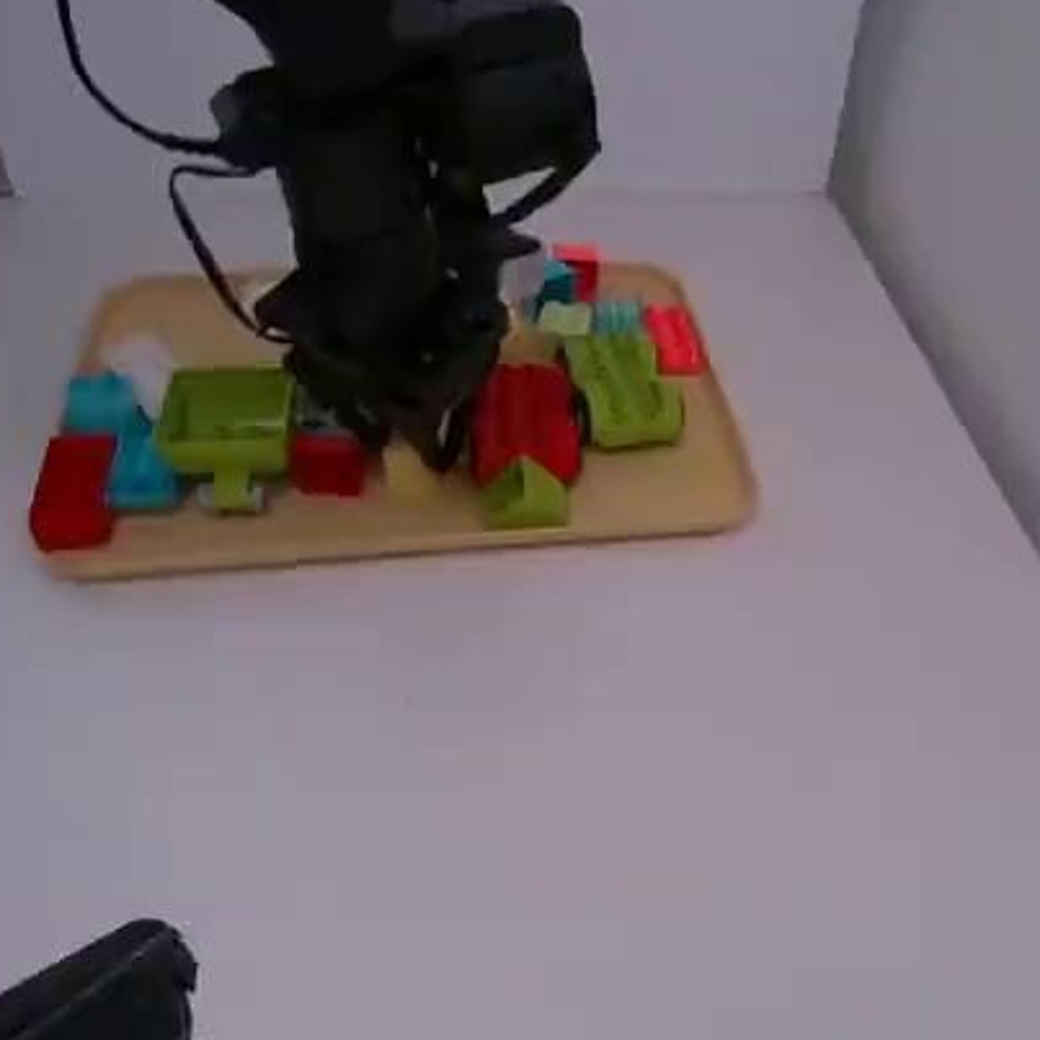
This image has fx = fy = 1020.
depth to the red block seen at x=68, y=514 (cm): 49.8
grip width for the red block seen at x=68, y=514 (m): 0.033
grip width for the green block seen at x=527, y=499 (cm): 4.3
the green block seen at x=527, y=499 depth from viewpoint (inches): 20.9
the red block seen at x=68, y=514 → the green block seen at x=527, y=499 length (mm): 226
